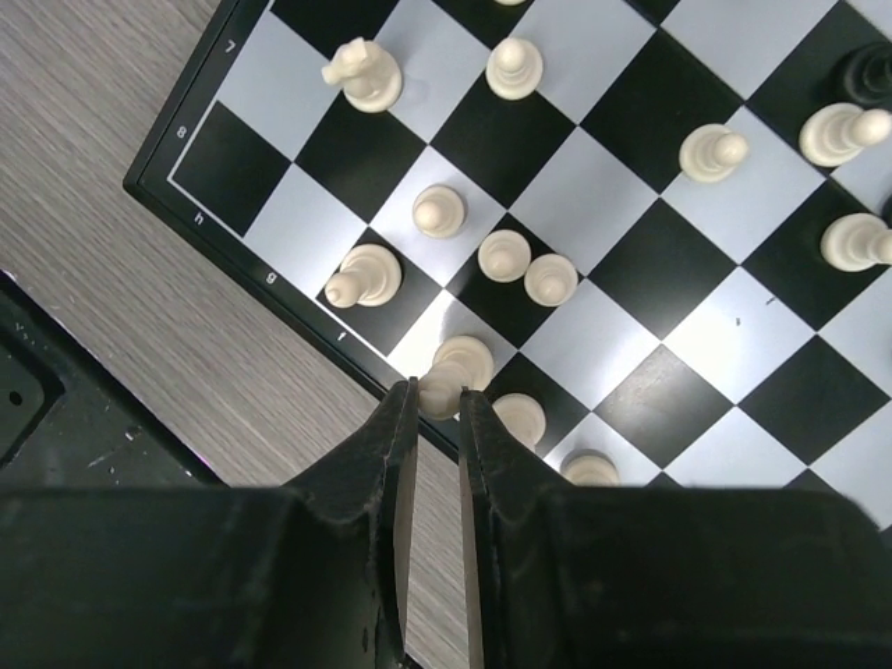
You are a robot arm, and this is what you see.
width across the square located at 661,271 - 1.2 inches
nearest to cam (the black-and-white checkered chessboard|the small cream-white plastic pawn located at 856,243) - The small cream-white plastic pawn
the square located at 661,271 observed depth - 6.4 inches
